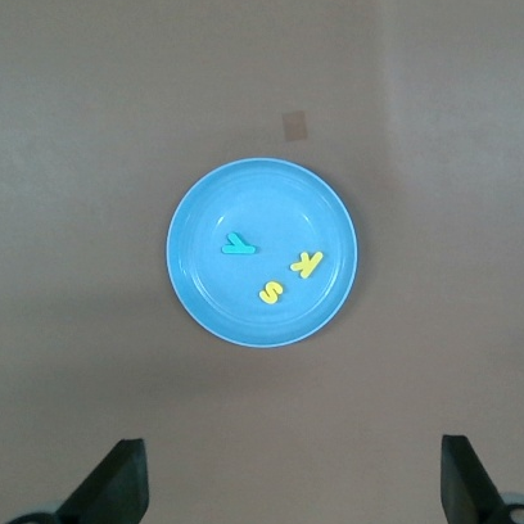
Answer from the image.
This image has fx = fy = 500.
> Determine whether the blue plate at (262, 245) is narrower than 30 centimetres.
Yes
